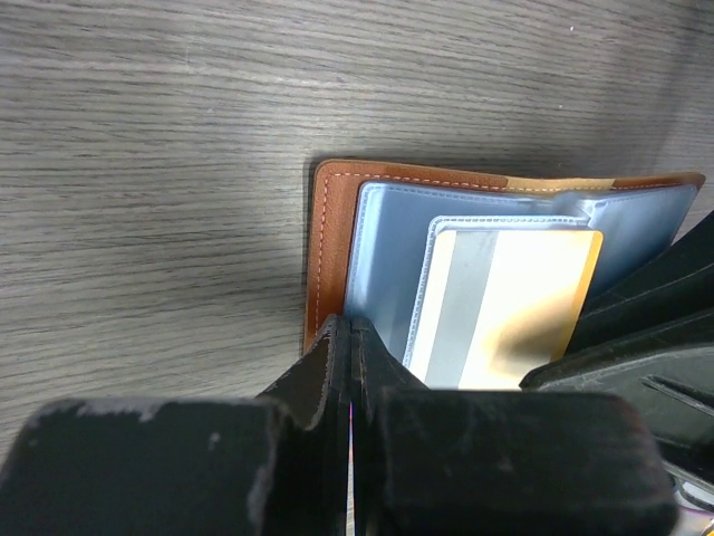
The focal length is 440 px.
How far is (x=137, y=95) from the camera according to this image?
0.324 ft

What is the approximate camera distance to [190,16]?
0.319 feet

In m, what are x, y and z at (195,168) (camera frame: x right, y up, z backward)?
(-0.041, 0.026, -0.111)

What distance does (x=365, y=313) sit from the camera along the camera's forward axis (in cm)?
13.9

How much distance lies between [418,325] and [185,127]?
85mm

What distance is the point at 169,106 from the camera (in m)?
0.103

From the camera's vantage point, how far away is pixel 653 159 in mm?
204

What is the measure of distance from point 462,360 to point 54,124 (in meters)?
0.125

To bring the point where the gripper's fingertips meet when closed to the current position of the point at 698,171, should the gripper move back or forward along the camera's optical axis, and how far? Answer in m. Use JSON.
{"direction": "forward", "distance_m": 0.080}

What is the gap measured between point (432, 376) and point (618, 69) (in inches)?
5.48

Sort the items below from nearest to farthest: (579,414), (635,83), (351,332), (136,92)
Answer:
(579,414) < (136,92) < (351,332) < (635,83)

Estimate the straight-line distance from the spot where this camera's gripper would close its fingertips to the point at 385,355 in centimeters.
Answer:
4.7

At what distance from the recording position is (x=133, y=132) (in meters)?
0.101

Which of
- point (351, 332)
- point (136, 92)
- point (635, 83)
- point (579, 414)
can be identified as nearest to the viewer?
point (579, 414)

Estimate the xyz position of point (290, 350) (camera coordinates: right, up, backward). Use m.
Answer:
(-0.023, -0.027, -0.149)

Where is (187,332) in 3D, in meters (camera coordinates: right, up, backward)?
(-0.050, -0.018, -0.129)

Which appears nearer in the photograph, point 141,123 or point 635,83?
point 141,123

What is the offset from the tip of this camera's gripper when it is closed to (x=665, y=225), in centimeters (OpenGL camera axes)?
(11.4, 3.5, -0.6)

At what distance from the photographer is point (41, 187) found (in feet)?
0.319

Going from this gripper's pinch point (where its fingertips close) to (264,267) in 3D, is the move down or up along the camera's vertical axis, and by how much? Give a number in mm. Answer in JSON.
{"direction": "up", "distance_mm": 19}

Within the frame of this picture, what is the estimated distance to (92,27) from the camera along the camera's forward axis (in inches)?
3.55

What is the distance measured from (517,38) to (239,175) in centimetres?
10.0

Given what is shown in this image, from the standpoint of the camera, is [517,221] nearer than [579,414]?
No

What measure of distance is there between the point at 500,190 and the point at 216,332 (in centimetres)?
9.7

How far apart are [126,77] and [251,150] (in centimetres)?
3.2

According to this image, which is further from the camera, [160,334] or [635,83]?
[635,83]

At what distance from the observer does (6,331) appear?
106 millimetres
